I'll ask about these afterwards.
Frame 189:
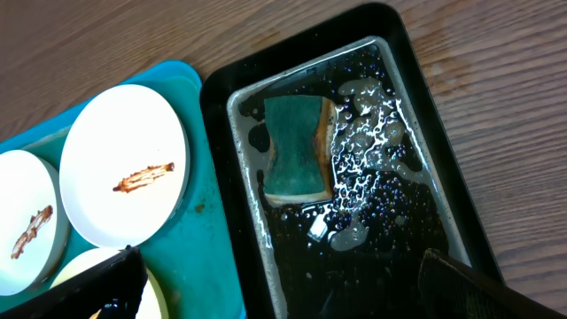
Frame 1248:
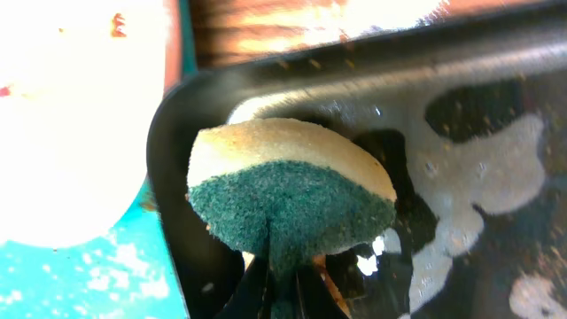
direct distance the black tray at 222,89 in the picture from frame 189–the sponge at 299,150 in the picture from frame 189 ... 10.5 cm
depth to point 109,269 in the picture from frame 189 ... 7.6 cm
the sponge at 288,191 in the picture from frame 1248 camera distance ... 7.7 cm
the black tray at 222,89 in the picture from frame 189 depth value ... 28.7 cm
